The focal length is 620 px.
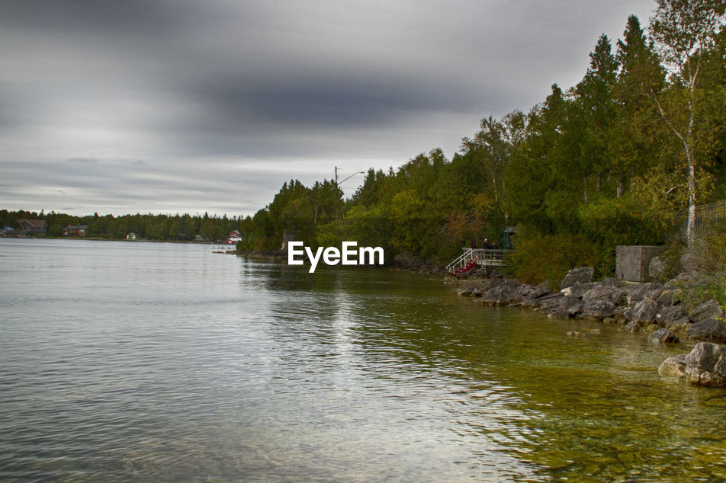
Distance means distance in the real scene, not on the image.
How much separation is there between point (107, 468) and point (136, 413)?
9.50 ft

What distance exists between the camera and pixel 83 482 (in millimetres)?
8114

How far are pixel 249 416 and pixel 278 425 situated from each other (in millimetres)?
822

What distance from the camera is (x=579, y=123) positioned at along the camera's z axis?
50414 mm

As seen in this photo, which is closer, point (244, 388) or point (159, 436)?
point (159, 436)

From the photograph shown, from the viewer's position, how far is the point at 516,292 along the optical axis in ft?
123

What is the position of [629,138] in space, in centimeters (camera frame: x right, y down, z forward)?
(1743, -676, 3952)

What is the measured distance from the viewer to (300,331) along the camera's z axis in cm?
2351

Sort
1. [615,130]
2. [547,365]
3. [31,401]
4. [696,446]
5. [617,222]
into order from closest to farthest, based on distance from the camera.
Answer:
1. [696,446]
2. [31,401]
3. [547,365]
4. [617,222]
5. [615,130]

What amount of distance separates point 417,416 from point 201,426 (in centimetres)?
376

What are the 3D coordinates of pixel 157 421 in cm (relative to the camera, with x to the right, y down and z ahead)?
(-351, 310, 1091)

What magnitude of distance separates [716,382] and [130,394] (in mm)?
12491

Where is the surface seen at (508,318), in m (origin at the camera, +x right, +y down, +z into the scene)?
(6.75, 3.56, 28.32)

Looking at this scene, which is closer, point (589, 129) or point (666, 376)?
point (666, 376)

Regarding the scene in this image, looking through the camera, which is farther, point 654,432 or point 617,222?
point 617,222

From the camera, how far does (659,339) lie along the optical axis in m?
19.8

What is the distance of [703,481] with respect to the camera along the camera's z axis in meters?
7.74

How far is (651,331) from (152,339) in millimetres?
17692

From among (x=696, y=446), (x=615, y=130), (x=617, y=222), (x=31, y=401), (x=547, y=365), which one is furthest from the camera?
(x=615, y=130)

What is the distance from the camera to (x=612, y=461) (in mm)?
8556

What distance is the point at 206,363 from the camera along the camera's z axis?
16.7 meters

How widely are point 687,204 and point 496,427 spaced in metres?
31.2

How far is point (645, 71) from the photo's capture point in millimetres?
35204
